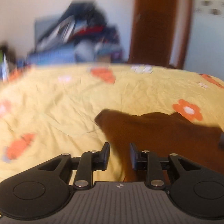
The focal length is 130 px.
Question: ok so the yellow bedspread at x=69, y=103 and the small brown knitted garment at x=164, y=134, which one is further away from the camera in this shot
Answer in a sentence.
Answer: Comparing how far the yellow bedspread at x=69, y=103 and the small brown knitted garment at x=164, y=134 are from the camera, the farther is the yellow bedspread.

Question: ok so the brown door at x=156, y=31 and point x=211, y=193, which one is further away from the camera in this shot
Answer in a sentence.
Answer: Comparing how far the brown door at x=156, y=31 and point x=211, y=193 are from the camera, the farther is the brown door at x=156, y=31.

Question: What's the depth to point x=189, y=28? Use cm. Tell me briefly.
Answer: Point x=189, y=28 appears at a camera distance of 99.6 cm.

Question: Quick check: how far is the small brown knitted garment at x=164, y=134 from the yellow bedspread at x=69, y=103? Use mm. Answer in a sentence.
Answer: The direct distance between the small brown knitted garment at x=164, y=134 and the yellow bedspread at x=69, y=103 works out to 242 mm.

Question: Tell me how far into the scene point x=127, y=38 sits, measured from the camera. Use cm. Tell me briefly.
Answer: Looking through the camera, point x=127, y=38 is about 204.4 cm away.

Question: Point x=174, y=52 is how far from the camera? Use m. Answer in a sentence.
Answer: From where the picture was taken, point x=174, y=52 is about 2.131 m away.

